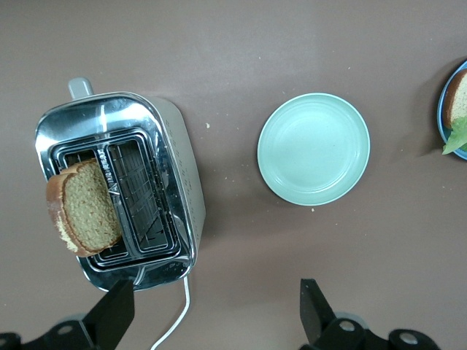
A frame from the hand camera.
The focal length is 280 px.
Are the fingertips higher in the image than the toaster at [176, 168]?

no

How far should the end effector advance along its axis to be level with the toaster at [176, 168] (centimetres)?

17.8 centimetres

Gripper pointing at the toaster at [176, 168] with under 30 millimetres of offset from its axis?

no

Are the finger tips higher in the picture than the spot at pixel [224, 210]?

no

